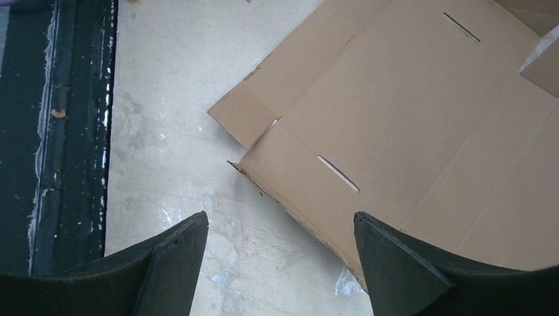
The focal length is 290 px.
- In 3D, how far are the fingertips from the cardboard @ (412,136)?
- 24.5 centimetres
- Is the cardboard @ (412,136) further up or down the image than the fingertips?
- up
